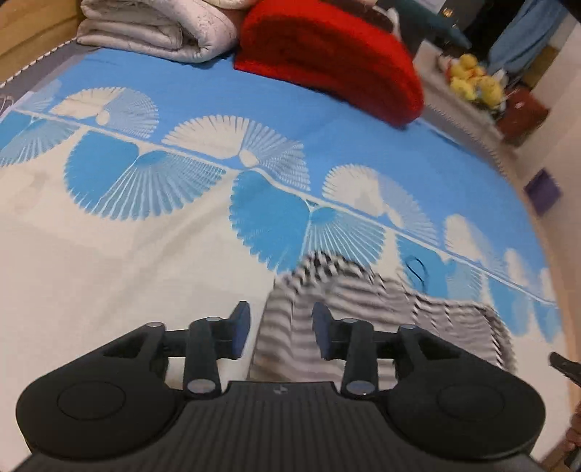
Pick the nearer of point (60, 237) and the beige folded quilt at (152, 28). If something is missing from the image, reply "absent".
point (60, 237)
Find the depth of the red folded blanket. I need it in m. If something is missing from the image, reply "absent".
0.560
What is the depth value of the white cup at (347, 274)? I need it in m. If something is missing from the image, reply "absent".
absent
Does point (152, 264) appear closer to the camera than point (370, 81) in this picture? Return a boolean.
True
